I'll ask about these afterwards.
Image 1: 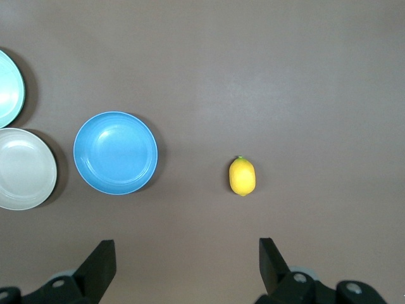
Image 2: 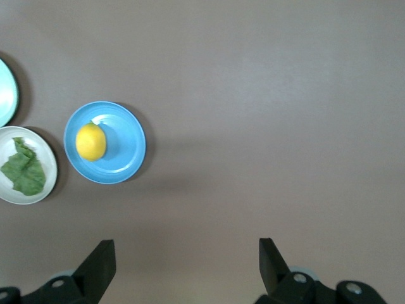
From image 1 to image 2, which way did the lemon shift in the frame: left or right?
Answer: Left
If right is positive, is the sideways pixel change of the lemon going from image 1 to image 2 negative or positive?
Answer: Negative
